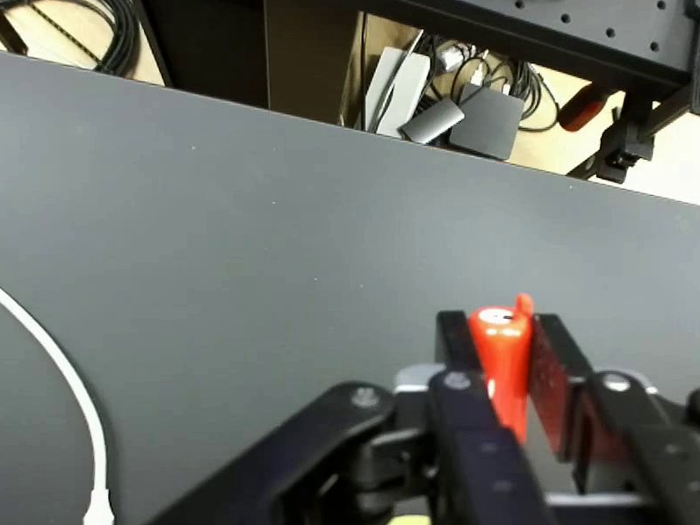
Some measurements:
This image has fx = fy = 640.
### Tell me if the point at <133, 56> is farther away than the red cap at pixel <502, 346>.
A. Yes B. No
A

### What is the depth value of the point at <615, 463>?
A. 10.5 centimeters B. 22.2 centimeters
A

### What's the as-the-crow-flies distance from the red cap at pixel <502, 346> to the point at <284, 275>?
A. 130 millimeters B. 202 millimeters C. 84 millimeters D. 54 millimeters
B

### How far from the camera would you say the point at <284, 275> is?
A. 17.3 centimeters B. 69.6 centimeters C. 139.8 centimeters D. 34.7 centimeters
D

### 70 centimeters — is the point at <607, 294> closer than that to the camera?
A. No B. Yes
B

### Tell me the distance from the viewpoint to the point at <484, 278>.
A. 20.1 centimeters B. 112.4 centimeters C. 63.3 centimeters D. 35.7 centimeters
D

